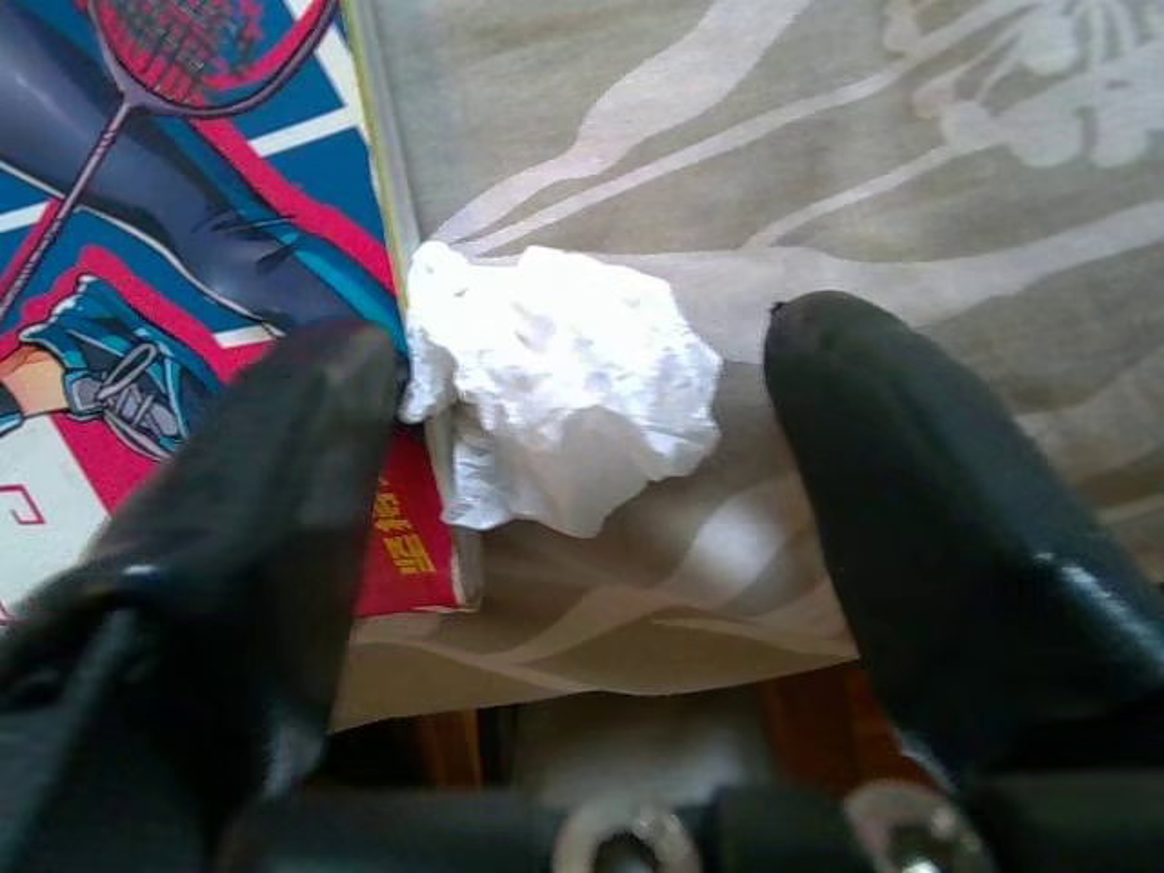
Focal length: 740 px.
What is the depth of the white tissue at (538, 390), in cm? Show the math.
Real size ≈ 4.1 cm
Endpoints: (410, 384), (711, 399)
Size in pixels = √((711 - 410)² + (399 - 384)²) = 301 px
Depth = focal length · real size / size in pixels = 740 · 4.1 / 301 = 10.1 cm
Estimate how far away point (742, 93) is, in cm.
10.0
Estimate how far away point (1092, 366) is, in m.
0.098
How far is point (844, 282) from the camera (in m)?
0.104
